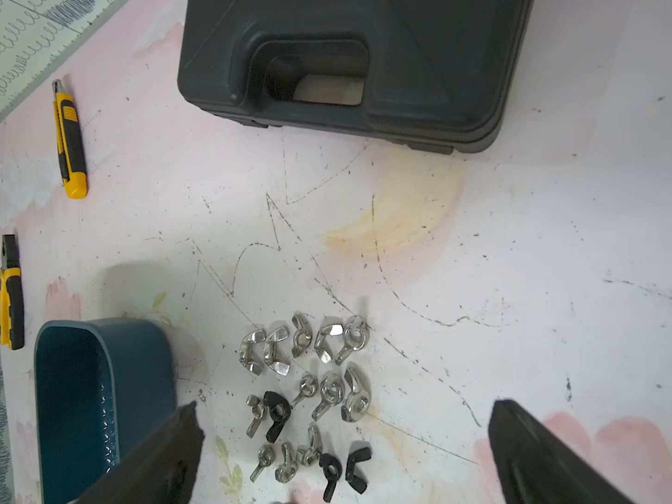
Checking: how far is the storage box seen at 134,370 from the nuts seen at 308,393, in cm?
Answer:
17.6
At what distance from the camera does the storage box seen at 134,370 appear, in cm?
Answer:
30.8
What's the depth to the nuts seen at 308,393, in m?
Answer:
0.266
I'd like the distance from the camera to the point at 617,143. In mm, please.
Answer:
167
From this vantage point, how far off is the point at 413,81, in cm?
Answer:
15.3
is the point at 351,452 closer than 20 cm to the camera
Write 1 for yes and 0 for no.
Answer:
0
